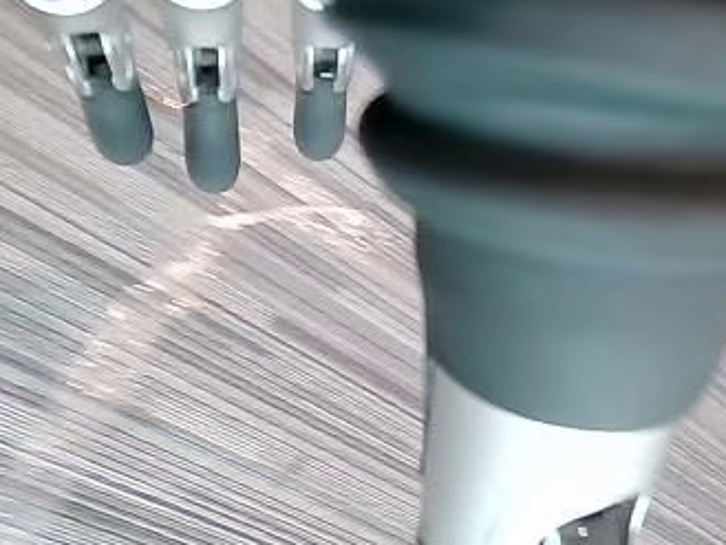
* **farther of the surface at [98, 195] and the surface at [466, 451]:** the surface at [98, 195]
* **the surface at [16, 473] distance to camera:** 18.2 inches
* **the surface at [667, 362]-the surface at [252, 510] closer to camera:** the surface at [667, 362]
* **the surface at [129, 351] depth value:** 20.0 inches
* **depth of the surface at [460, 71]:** 2.1 inches
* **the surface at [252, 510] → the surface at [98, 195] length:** 11.5 inches
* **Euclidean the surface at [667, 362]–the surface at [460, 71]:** 1.4 inches
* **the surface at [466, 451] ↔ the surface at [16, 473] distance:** 19.1 inches
